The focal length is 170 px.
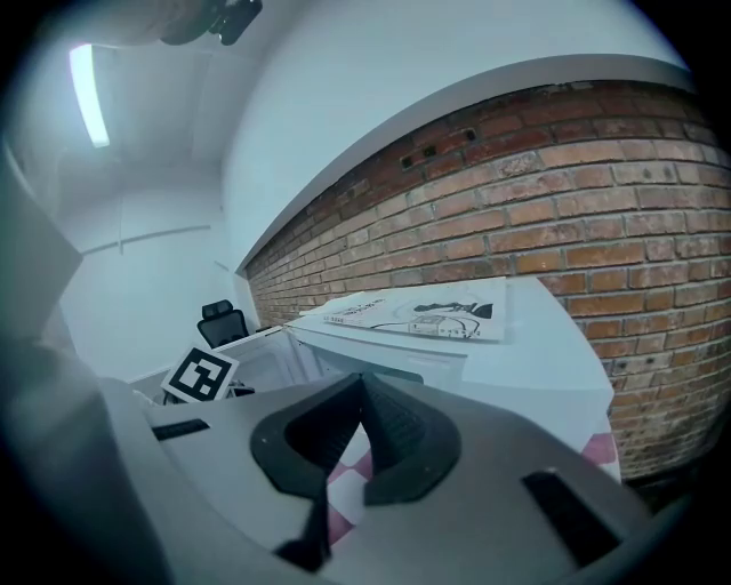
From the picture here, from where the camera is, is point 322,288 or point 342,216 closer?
point 342,216

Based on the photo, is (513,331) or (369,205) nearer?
(513,331)

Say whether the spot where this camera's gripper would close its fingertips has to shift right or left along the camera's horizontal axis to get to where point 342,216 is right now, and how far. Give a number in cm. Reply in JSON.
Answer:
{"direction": "left", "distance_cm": 9.1}

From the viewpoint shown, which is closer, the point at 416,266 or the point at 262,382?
the point at 262,382

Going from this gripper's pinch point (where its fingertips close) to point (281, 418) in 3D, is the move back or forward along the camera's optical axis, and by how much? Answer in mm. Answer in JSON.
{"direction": "back", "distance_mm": 52}

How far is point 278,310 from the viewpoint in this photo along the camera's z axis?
1.443m

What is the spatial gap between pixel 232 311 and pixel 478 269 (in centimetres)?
220.3

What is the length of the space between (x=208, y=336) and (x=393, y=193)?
80.46 inches

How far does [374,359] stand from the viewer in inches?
7.34

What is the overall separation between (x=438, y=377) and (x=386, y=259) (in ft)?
1.568

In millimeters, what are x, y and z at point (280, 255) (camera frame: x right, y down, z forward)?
(-614, -251, 1145)

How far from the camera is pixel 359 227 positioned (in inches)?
24.50

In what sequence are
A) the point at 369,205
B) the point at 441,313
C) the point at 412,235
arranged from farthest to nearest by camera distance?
1. the point at 369,205
2. the point at 412,235
3. the point at 441,313

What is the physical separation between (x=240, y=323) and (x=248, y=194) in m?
1.373

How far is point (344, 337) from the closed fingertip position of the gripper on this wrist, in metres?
0.106

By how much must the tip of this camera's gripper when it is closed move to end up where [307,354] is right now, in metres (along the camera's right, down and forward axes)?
(-0.123, 0.090, 0.251)

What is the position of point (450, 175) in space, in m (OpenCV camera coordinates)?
(0.222, -0.303, 0.378)

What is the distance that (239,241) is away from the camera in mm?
1407

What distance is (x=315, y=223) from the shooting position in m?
0.786

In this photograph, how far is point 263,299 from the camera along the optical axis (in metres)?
1.706

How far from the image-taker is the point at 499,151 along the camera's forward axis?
11.07 inches

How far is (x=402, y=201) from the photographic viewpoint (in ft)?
1.597

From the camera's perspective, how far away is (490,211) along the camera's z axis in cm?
34.5

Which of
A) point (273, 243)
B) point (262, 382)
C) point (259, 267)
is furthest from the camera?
point (259, 267)

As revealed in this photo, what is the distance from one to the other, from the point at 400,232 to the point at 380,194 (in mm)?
147

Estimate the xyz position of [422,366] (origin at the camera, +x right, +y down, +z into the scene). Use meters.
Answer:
(0.051, 0.069, 0.145)

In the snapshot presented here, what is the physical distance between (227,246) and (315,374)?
8.114ft
